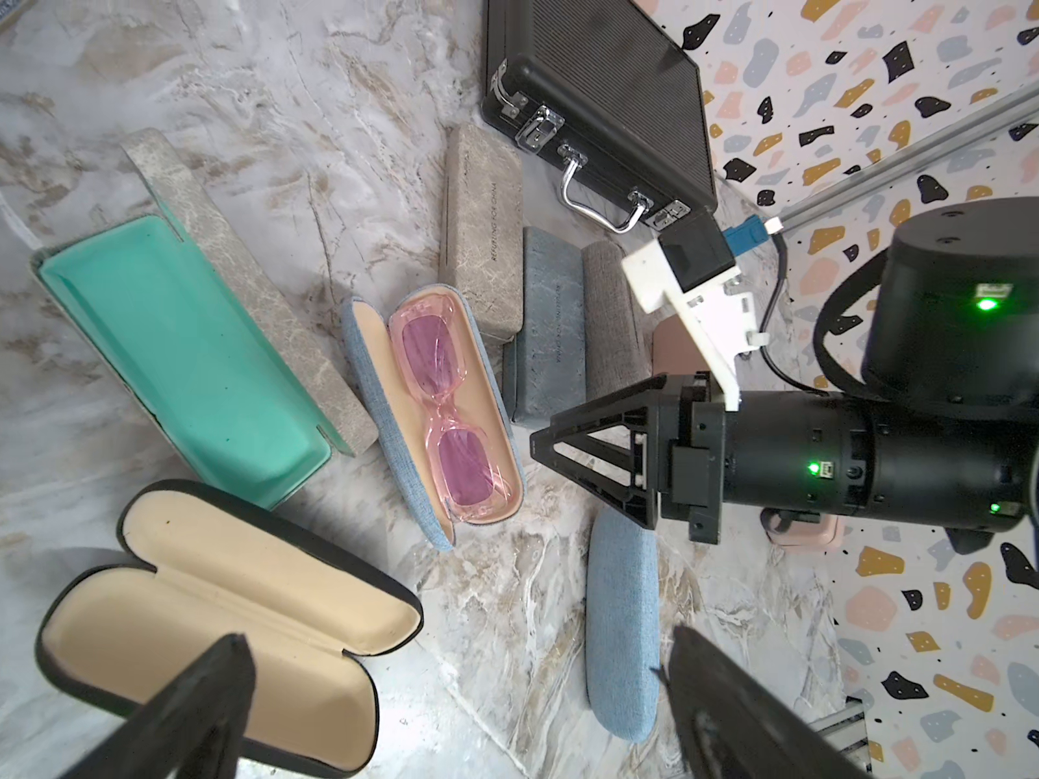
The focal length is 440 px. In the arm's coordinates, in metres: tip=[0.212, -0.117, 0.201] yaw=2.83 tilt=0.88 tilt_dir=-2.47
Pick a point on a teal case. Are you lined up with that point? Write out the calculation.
Teal case: pixel (139, 290)
Spot straight below the gripper: (276, 568)
Offset right in the image ≈ -0.082 m
Offset up in the image ≈ 0.140 m
Image right, in the arm's axes = (cos(yaw), sin(yaw)) = (cos(2.83), sin(2.83)) = (-0.952, 0.307)
Image up, in the arm's axes = (-sin(yaw), cos(yaw)) = (-0.307, -0.952)
Move = offset right · image right + offset up · image up = -0.082 · (-0.952, 0.307) + 0.140 · (-0.307, -0.952) = (0.035, -0.158) m
Goal = tip + move = (0.212, -0.117) + (0.035, -0.158) = (0.247, -0.275) m
Distance to move = √(0.035² + (-0.158)²) = 0.162 m
Lined up (within 0.02 m)? 0.162 ≥ 0.02, so no
